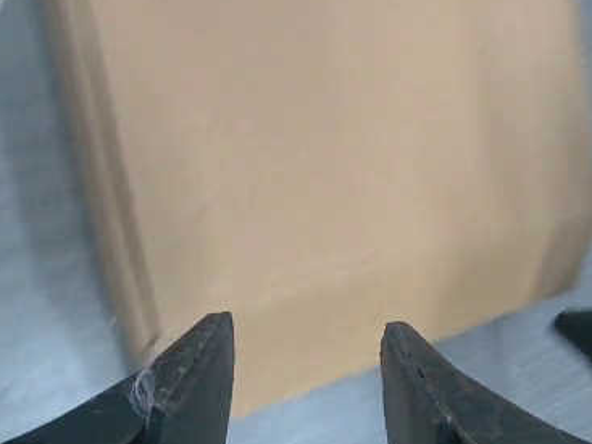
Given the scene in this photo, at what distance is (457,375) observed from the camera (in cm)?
10.5

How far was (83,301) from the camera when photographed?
0.942 ft

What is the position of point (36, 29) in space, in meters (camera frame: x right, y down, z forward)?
(-0.112, -0.082, 0.277)

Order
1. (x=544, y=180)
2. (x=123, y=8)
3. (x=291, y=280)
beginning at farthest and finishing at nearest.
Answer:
(x=544, y=180) > (x=291, y=280) > (x=123, y=8)

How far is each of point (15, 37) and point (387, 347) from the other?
22.4 centimetres

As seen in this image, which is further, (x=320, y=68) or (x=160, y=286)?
(x=320, y=68)

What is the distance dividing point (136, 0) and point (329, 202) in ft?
0.356

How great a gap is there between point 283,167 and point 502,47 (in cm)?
13.7

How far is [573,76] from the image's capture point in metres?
0.339

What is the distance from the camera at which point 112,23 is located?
0.228m

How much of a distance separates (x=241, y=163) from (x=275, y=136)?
19mm

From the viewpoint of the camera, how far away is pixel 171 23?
0.781ft

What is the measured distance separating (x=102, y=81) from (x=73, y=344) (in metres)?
0.124

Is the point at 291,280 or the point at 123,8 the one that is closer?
the point at 123,8

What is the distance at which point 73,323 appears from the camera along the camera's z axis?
286 millimetres

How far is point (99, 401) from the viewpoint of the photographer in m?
0.094

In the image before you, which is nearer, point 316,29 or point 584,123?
point 316,29

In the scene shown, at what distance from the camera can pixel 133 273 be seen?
0.765 ft

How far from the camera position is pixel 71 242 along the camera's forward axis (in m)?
0.285

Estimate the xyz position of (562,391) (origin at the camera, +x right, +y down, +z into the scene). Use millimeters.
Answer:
(186, 119, 432)

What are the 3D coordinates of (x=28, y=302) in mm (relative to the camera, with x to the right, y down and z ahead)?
(-117, 35, 277)

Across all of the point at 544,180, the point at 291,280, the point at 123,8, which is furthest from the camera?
the point at 544,180

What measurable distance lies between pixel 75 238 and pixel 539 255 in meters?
0.234
